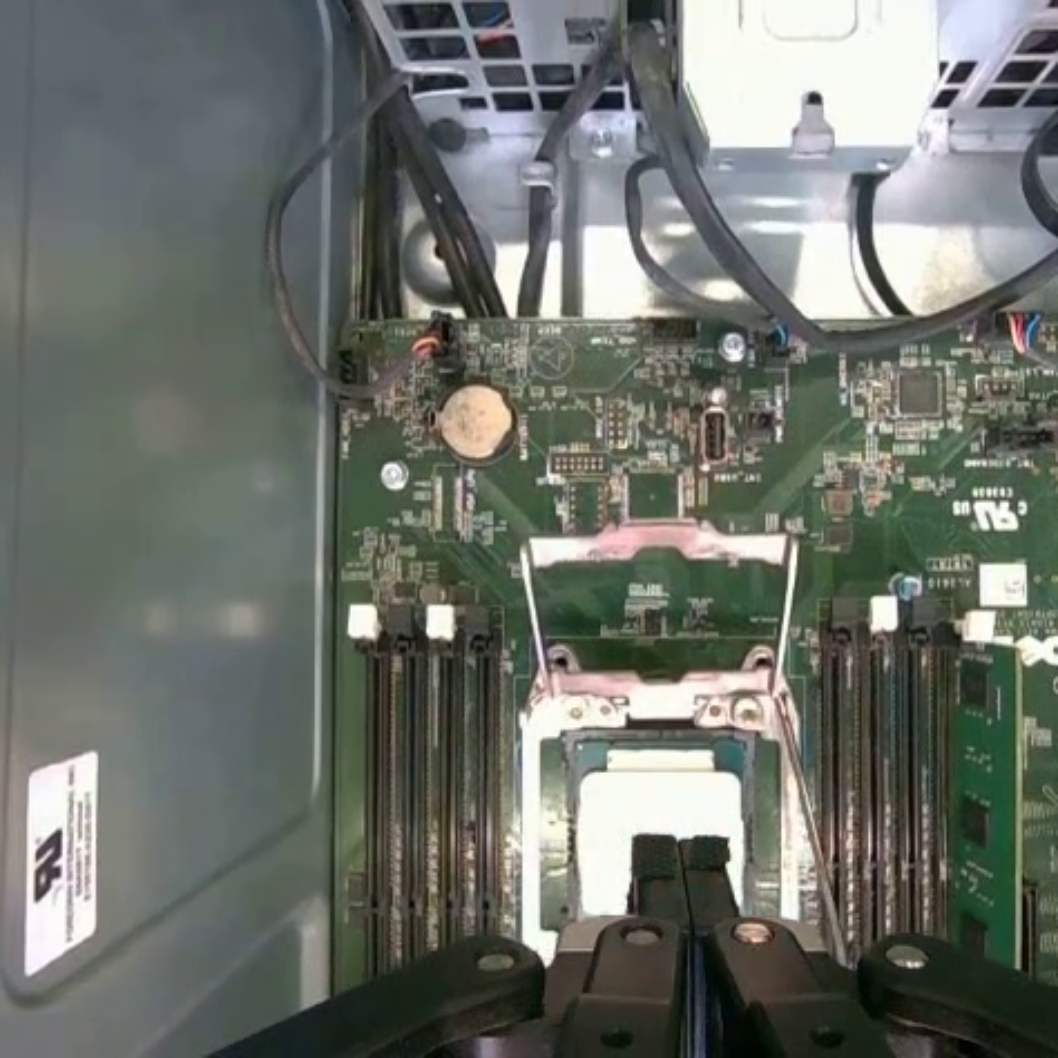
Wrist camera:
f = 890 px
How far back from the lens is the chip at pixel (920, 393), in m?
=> 0.245 meters
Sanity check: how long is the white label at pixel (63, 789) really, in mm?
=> 30 millimeters
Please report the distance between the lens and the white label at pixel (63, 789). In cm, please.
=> 13.6 centimeters
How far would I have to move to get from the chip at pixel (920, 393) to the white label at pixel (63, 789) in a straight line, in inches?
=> 8.5 inches
